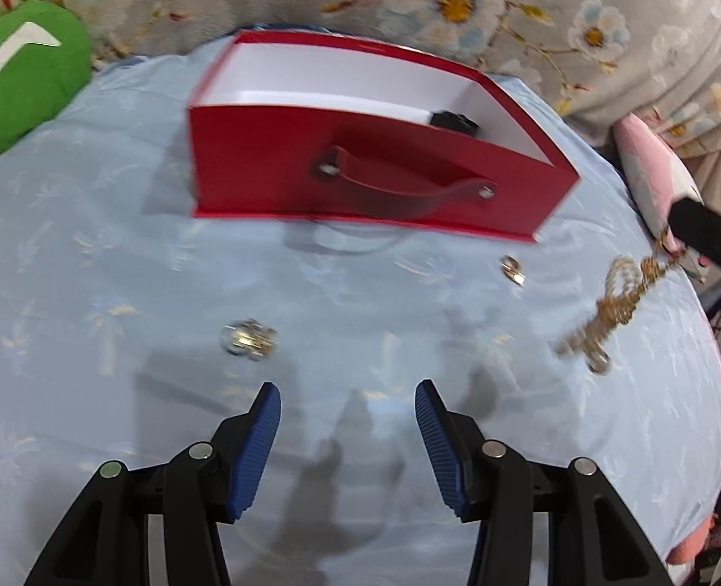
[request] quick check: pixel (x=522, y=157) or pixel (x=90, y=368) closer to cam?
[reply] Depth-wise, of pixel (x=522, y=157) and pixel (x=90, y=368), the nearer is pixel (x=90, y=368).
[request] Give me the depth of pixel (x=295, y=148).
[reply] Pixel (x=295, y=148) lies at roughly 19.2 centimetres from the camera.
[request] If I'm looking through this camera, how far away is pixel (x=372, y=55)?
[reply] The distance from the camera to pixel (x=372, y=55) comes out to 33.0 centimetres.
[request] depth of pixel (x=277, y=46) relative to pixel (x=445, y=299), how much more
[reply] Behind pixel (x=445, y=299), at a greater camera distance, sits pixel (x=277, y=46), by 6.9 centimetres.
